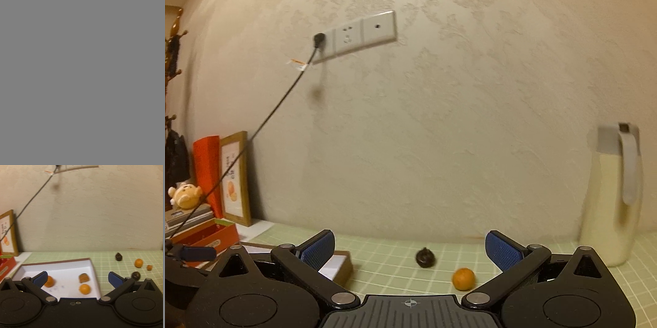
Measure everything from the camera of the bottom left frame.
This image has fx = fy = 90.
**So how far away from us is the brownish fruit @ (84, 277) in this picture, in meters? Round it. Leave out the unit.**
0.30

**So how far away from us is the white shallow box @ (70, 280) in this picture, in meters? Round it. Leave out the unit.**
0.33

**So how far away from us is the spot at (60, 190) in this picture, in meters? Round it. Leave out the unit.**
0.44

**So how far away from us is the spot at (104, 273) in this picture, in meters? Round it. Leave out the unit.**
0.35

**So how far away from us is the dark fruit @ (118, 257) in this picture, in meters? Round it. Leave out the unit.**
0.42

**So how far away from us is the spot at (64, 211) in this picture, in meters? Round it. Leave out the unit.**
0.49

